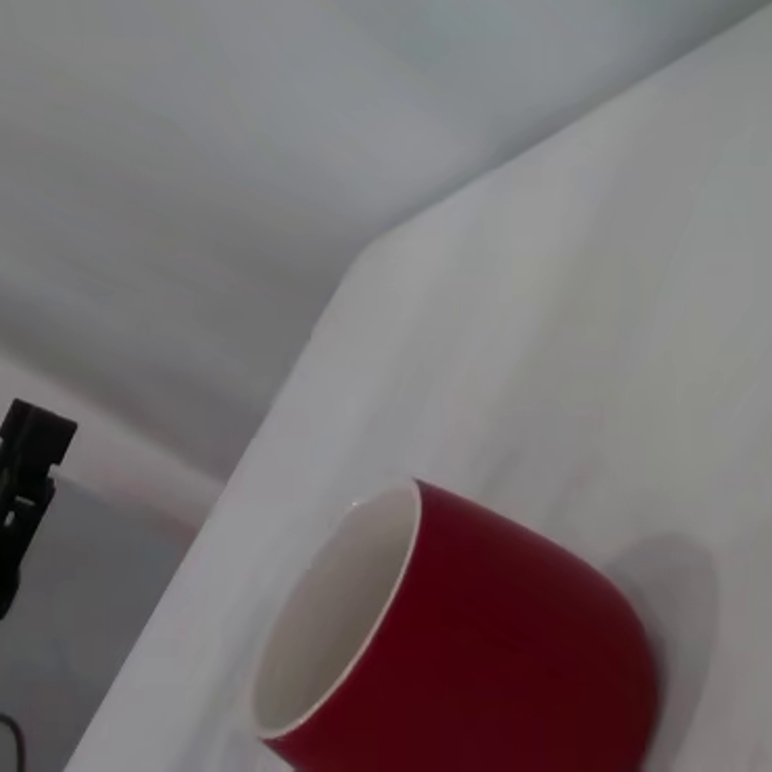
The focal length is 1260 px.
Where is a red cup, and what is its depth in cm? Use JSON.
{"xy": [441, 641], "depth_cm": 29.7}
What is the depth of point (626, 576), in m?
0.376
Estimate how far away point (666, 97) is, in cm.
60.2
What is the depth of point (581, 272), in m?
0.559
